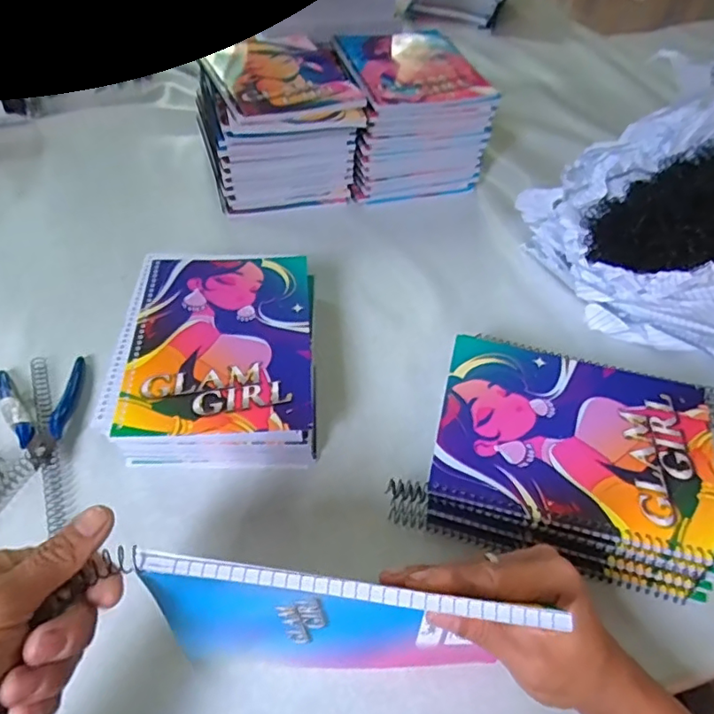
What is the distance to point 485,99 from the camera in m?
0.639

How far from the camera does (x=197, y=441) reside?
41.8cm

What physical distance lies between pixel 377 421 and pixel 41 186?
1.711ft

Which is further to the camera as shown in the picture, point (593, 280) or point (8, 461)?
point (593, 280)

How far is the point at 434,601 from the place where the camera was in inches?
9.58

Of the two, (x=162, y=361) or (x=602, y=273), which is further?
(x=602, y=273)

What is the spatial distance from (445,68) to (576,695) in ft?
2.127

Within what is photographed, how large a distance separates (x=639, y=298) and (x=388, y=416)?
257mm

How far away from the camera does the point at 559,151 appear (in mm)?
743

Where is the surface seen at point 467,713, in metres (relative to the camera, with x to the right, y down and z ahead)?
(0.067, 0.217, 0.335)

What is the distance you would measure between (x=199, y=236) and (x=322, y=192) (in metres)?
0.159

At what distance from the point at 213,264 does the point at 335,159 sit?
0.732 feet

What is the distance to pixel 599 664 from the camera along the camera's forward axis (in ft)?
0.897

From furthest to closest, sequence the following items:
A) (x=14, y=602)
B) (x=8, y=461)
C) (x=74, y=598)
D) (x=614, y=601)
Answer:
(x=8, y=461) → (x=614, y=601) → (x=74, y=598) → (x=14, y=602)

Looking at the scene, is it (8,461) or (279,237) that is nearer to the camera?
(8,461)

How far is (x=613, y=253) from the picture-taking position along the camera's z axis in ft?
1.861

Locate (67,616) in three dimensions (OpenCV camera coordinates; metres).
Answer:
(-0.119, 0.107, 0.227)

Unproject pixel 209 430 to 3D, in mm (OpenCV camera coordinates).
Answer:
(-108, 54, 404)

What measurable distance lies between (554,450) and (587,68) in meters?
0.866

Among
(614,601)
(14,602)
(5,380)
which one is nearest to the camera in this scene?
(14,602)

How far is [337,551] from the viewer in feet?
1.320

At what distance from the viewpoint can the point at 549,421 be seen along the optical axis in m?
0.411

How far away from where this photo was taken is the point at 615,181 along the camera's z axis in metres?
0.593
